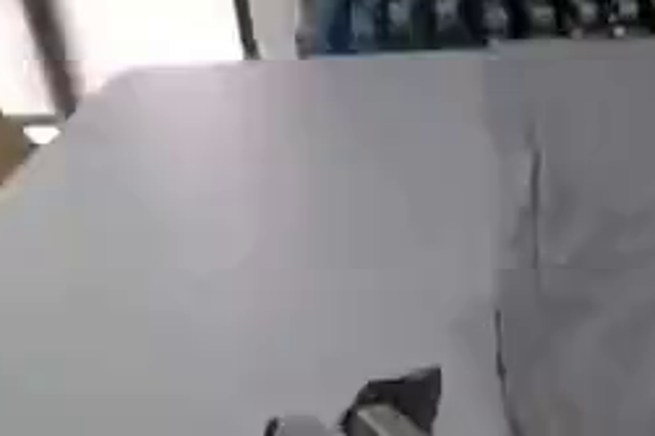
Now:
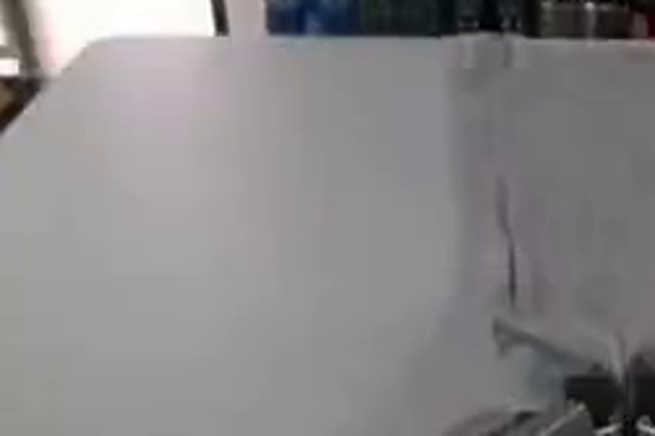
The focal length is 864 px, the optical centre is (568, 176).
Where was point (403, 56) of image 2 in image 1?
[429, 67]
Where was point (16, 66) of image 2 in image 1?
[60, 127]
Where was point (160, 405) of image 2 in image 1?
[179, 412]
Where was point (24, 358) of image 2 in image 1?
[40, 372]
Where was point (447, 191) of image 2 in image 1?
[478, 190]
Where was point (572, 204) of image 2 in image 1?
[609, 196]
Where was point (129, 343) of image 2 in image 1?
[148, 352]
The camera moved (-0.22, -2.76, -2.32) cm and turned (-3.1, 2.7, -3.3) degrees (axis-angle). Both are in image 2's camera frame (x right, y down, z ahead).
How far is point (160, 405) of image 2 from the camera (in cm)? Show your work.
Match in image 1: (179, 412)
Lens distortion: small
Without the rotation = (179, 412) rotated by (3.1, -2.7, 3.3) degrees = (122, 343)
Shift in y = 343 - 405 = -62 px
Pixels from centre = 343 - 176 = 167 px
Depth = (focal length · move down - pixels from centre · move ahead) / shift = (864 · (-2.76) - 167 · (-2.32)) / (-62) = (-2384.64 - (-387.44)) / (-62) = -1997.2 / (-62) = 32.2 cm
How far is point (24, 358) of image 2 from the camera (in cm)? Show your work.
Match in image 1: (40, 372)
Lens distortion: small
Without the rotation = (40, 372) rotated by (3.1, -2.7, 3.3) degrees = (-21, 296)
Shift in y = 296 - 358 = -62 px
Pixels from centre = 296 - 176 = 120 px
Depth = (focal length · move down - pixels from centre · move ahead) / shift = (864 · (-2.76) - 120 · (-2.32)) / (-62) = (-2384.64 - (-278.4)) / (-62) = -2106.24 / (-62) = 34.0 cm
